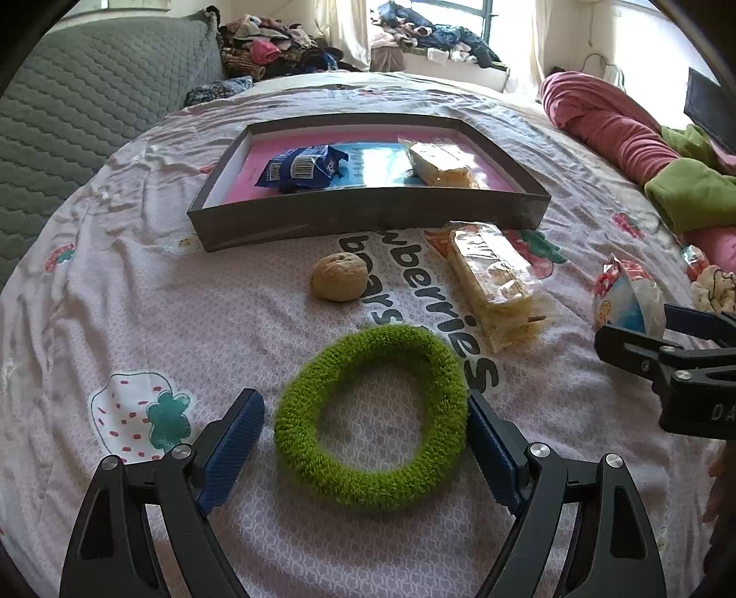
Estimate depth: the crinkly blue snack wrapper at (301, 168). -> 0.217m.
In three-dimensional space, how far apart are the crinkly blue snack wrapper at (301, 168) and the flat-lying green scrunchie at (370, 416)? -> 0.206m.
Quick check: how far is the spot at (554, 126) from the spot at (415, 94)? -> 0.485m.
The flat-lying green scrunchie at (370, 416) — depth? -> 0.112m.
